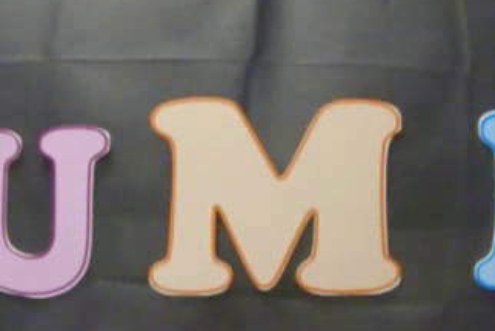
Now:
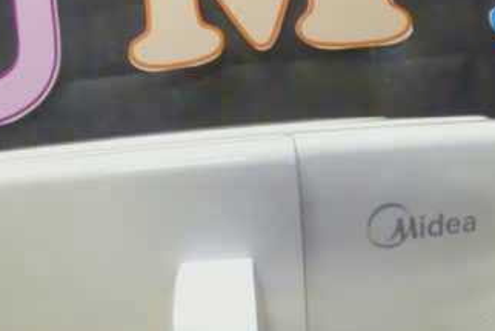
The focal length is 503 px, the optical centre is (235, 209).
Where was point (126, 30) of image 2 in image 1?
[150, 249]
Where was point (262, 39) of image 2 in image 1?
[265, 280]
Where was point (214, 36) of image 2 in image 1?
[224, 272]
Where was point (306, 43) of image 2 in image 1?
[303, 288]
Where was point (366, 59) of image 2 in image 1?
[354, 303]
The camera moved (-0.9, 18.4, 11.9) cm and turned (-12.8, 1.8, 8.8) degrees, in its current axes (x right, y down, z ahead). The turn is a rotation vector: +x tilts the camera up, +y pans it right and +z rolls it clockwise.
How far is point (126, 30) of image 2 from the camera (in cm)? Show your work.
Same point in image 1: (150, 249)
Lens distortion: too large to triangulate
Depth by eye ≈ 60.5 cm
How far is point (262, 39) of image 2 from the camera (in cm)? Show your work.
Same point in image 1: (265, 280)
Lens distortion: too large to triangulate
Depth by eye ≈ 59.6 cm
